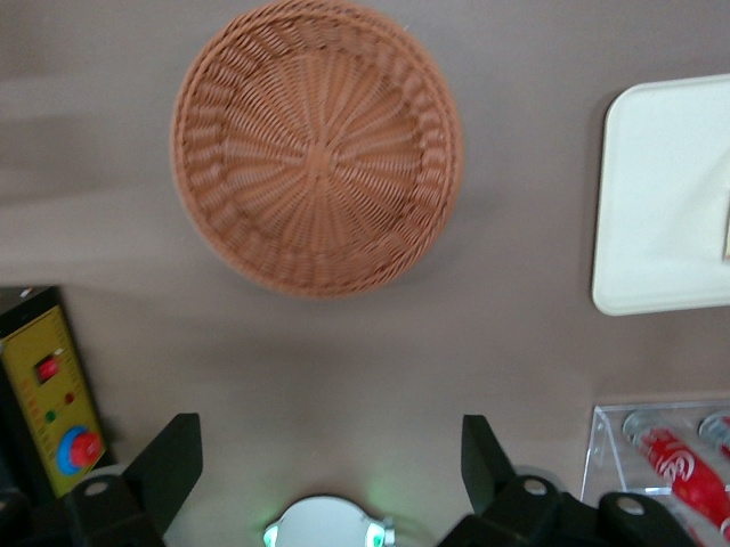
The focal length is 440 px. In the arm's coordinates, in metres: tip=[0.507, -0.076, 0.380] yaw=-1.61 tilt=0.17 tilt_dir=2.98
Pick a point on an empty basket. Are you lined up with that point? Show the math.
Empty basket: pixel (316, 148)
Where the gripper would land: (361, 219)
Gap right in the image ~ -0.048 m
Gap up in the image ~ 0.079 m
Image right, in the arm's axes = (cos(yaw), sin(yaw)) = (cos(-1.61), sin(-1.61)) = (-0.039, -0.999)
Image up, in the arm's axes = (-sin(yaw), cos(yaw)) = (0.999, -0.039)
Move = gap right * image right + gap up * image up = -0.048 * (-0.039, -0.999) + 0.079 * (0.999, -0.039) = (0.081, 0.045) m
Goal = tip + move = (0.507, -0.076) + (0.081, 0.045) = (0.588, -0.031) m
Distance to move = sqrt(0.081**2 + 0.045**2) = 0.093 m
Lined up (within 0.02 m)? 0.093 >= 0.02, so no
